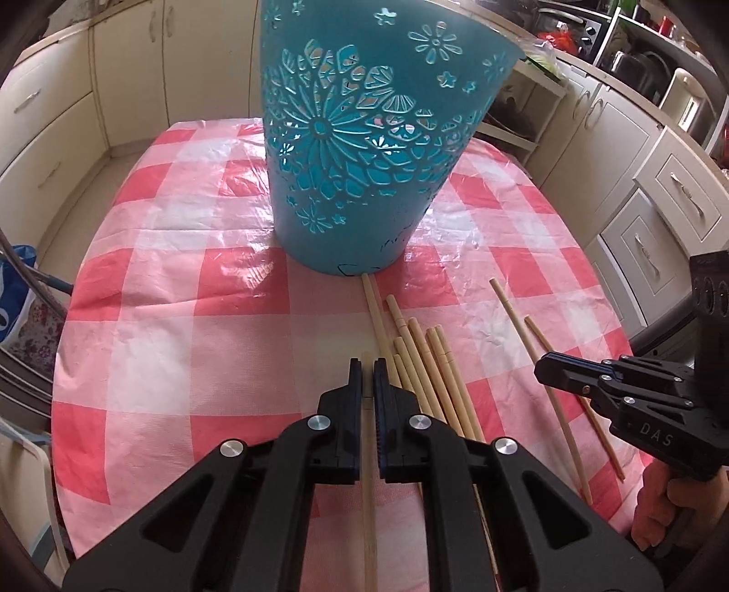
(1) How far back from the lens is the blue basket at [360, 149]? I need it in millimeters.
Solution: Depth: 101 mm.
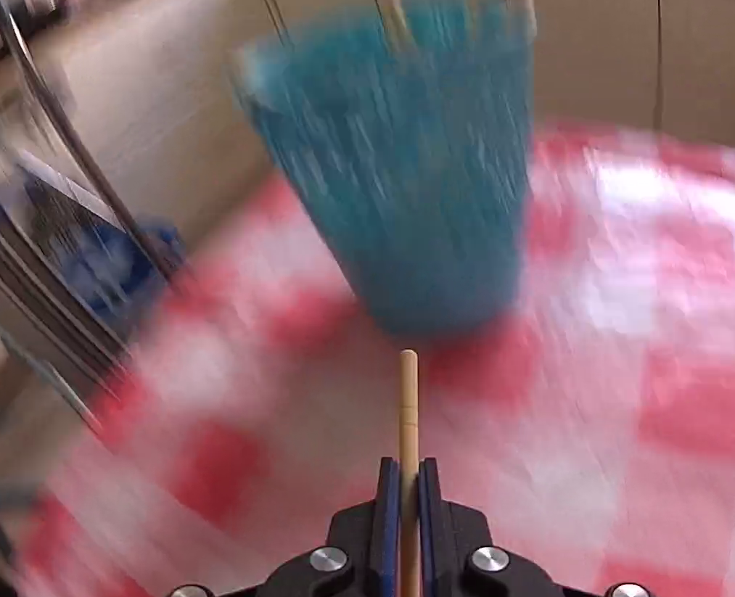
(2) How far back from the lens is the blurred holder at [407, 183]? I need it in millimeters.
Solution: Depth: 163 mm.
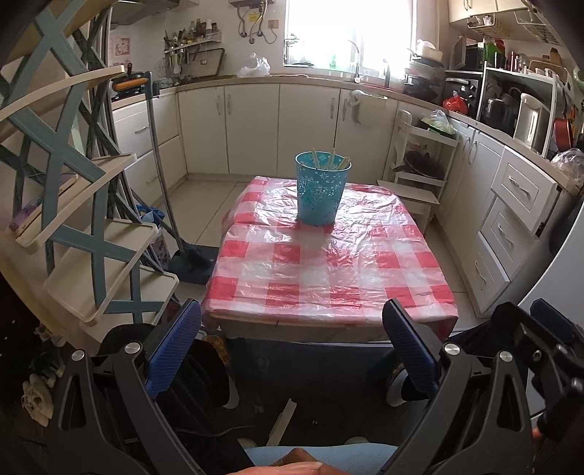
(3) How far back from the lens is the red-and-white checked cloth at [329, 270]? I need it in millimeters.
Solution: Depth: 449 mm.
